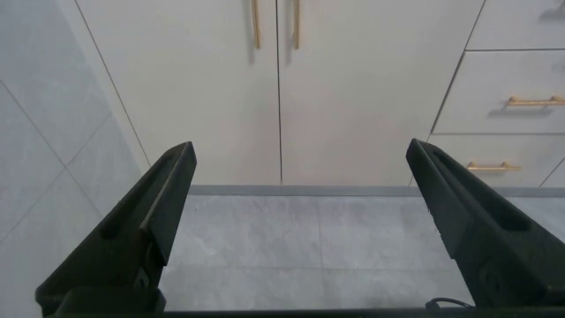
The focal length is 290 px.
**Question:** The floor at column 300, row 247: less than 40 centimetres from camera? (Y/N)
**Answer:** N

**Question:** Less than 100 centimetres from the camera: is that where the cabinet doors at column 354, row 79 is? (Y/N)
**Answer:** Y

**Question:** Report the depth value at pixel column 109, row 165. Roughly is fine.
**Answer:** 70 centimetres

**Question:** Hey, which is nearer the camera, pixel column 416, row 236 or pixel column 432, row 127?
**Answer:** pixel column 432, row 127

